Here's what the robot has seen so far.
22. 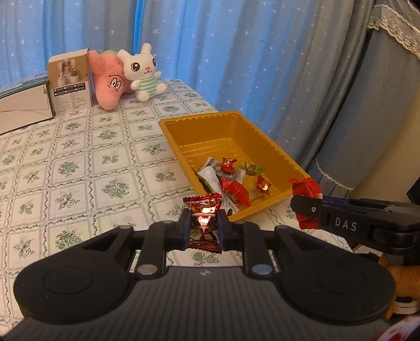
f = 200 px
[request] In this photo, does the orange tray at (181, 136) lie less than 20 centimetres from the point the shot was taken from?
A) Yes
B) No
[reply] B) No
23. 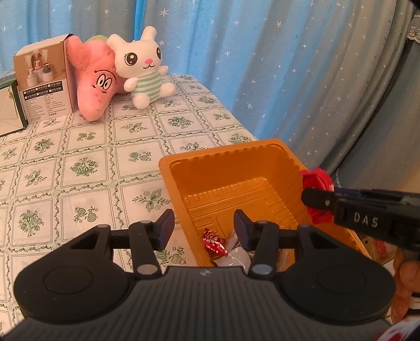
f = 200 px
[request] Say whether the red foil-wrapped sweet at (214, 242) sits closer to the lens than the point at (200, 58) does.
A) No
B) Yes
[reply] B) Yes
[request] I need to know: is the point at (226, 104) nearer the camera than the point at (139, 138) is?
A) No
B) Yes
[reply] A) No
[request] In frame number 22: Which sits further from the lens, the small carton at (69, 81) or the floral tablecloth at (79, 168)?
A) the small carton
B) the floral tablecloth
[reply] A) the small carton
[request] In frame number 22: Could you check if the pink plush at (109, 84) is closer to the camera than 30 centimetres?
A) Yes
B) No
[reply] B) No
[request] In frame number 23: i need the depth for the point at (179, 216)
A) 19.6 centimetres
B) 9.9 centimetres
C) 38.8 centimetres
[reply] A) 19.6 centimetres
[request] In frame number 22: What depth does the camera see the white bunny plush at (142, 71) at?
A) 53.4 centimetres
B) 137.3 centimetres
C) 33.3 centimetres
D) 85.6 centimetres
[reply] A) 53.4 centimetres
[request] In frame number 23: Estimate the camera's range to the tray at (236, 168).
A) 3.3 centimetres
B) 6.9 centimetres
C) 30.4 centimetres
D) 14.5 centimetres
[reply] C) 30.4 centimetres
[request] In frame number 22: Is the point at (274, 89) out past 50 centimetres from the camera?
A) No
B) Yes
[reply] B) Yes
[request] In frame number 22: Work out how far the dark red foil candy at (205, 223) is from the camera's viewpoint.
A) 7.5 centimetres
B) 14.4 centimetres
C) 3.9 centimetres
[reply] B) 14.4 centimetres
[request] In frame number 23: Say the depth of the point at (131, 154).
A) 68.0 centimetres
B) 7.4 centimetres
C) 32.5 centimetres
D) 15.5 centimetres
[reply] C) 32.5 centimetres
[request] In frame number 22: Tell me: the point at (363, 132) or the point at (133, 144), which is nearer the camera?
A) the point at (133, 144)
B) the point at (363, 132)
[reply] A) the point at (133, 144)
